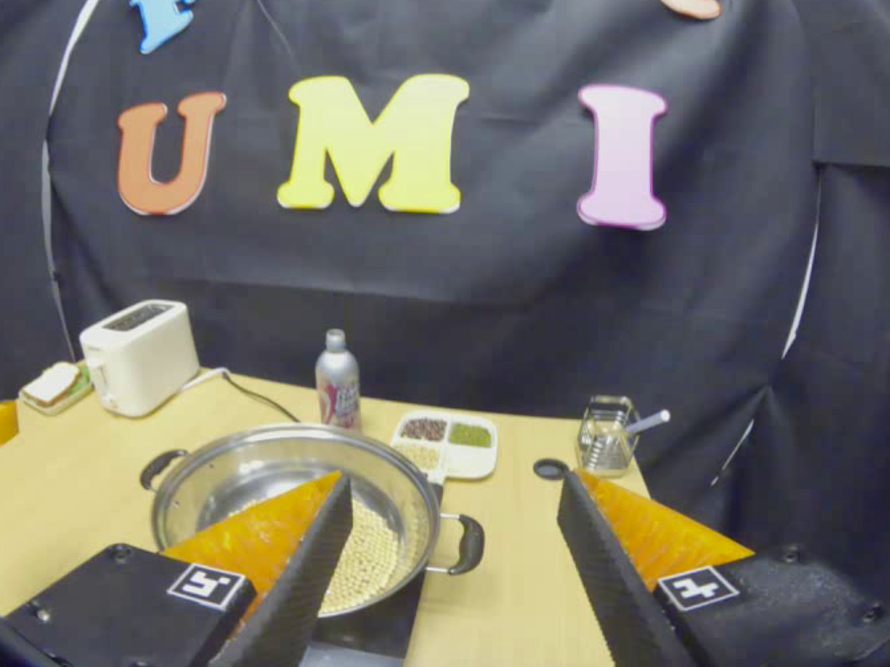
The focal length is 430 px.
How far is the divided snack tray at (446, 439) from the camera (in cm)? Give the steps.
Actual size ~ 15.9 cm
Opposite edges: (392, 439), (495, 451)
Size in pixels = sqrt((495 - 392)**2 + (451 - 439)**2) = 104 px
Depth = focal length * actual size / size in pixels = 430 * 15.9 / 104 = 65.7 cm
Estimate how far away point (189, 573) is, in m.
0.067
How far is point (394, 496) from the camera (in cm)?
40.0
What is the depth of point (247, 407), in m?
0.700
